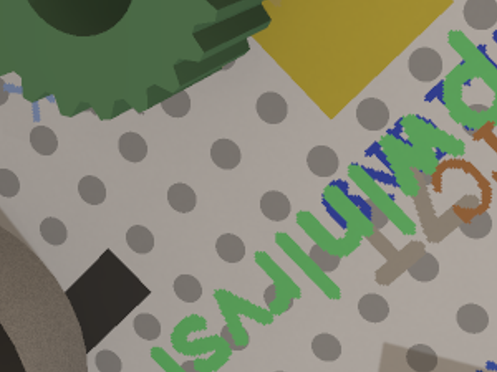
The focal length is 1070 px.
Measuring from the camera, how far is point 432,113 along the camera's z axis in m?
0.136

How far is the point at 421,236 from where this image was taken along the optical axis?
142 mm

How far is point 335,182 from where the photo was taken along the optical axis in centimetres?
14.4

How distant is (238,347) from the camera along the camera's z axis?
0.517 feet
